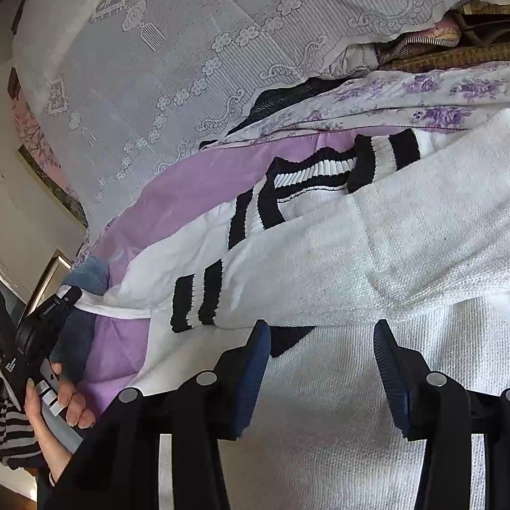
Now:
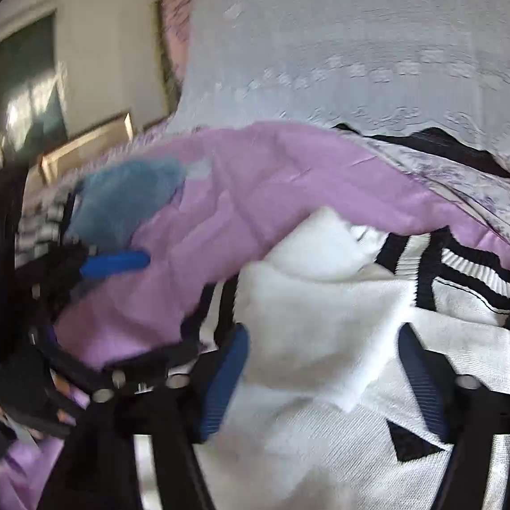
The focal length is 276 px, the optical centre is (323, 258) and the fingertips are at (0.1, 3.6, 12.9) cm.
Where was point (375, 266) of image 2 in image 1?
[230, 227]
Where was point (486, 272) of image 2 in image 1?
[321, 166]
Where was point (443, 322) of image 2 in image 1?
[286, 226]
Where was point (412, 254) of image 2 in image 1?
[254, 199]
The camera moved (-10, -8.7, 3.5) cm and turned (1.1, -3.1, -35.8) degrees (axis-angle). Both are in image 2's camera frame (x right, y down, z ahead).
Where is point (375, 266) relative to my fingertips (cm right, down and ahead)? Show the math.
Match in image 1: (230, 227)
Lens distortion: small
Corrected for the turn = (230, 227) rotated by (-1.1, 3.1, 35.8) degrees = (279, 189)
Disparity in x = 279 - 375 = -96 px
Pixels from centre = 279 - 323 = -44 px
Depth = (focal length × move right - pixels from centre × move ahead) / disparity = (276 × (-10) - (-44) × 3.5) / (-96) = (-2760 - (-154)) / (-96) = -2606 / (-96) = 27.1 cm
Right of the camera = (x - centre x) × depth / focal length = (375 - 323) × 27.1 / 276 = 5.1 cm
Down from the camera = (y - centre y) × depth / focal length = (266 - 258) × 27.1 / 276 = 0.8 cm
From the fingertips = (right, down, depth) - fingertips = (5.1, 0.8, 27.1) - (0.1, 3.6, 12.9) = (5.0, -2.8, 14.2) cm
Between the fingers? no
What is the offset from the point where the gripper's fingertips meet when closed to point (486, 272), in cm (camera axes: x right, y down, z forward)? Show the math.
Match in image 1: (321, 166)
Lens distortion: too large to triangulate
Depth by eye ≈ 25.0 cm
Right of the camera ≈ 16.9 cm
Down from the camera ≈ 1.5 cm
From the fingertips = (right, down, depth) - fingertips = (16.9, 1.5, 25.0) - (0.1, 3.6, 12.9) = (16.8, -2.1, 12.1) cm
Between the fingers? no
